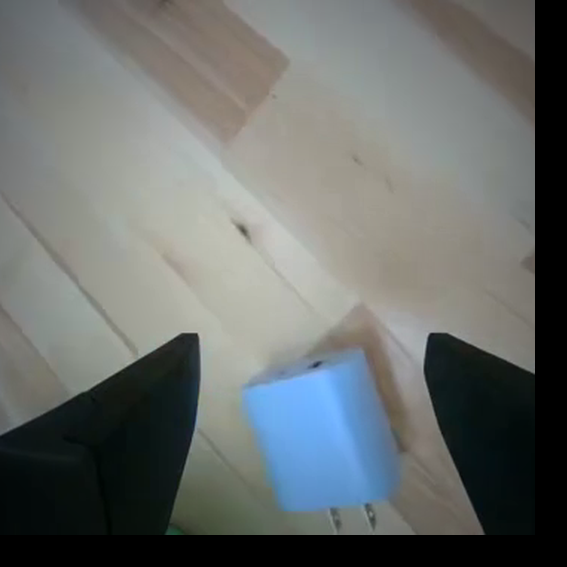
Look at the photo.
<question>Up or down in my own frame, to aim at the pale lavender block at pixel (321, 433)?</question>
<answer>down</answer>
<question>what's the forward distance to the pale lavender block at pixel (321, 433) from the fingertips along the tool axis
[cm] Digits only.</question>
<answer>2.5</answer>
